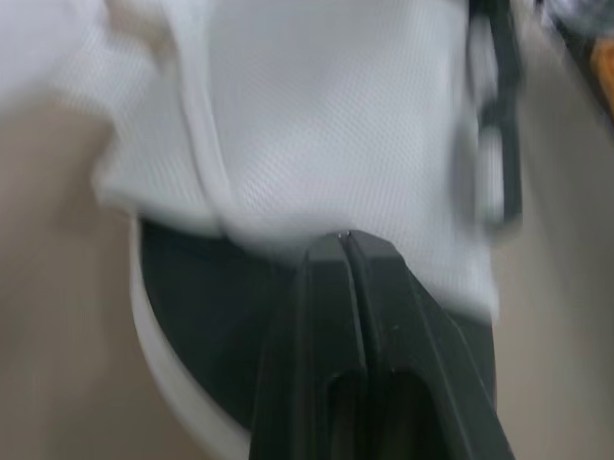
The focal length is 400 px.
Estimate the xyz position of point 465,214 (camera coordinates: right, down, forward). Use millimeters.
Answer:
(44, -4, 111)

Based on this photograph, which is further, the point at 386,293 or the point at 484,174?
the point at 484,174

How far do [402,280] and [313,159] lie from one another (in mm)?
46

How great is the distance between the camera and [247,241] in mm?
93

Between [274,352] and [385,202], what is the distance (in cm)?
5.6

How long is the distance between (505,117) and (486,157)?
0.058 feet

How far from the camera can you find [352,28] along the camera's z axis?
0.400 ft

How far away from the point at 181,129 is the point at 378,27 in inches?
2.70

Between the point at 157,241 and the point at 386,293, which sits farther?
the point at 157,241

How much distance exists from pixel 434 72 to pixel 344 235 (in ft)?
0.222

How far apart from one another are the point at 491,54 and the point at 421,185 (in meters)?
0.058

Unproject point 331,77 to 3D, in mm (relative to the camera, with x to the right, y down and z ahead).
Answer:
(7, -44, 115)

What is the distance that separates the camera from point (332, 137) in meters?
0.107

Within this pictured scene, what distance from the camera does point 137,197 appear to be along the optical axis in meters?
0.099

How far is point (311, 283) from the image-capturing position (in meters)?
0.068

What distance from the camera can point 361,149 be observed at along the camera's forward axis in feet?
0.351

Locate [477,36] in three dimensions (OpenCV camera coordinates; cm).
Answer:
(5.7, -6.4, 13.2)

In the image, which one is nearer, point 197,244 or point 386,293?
point 386,293

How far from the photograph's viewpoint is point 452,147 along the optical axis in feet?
0.382

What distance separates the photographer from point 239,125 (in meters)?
0.106

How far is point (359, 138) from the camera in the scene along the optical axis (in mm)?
108
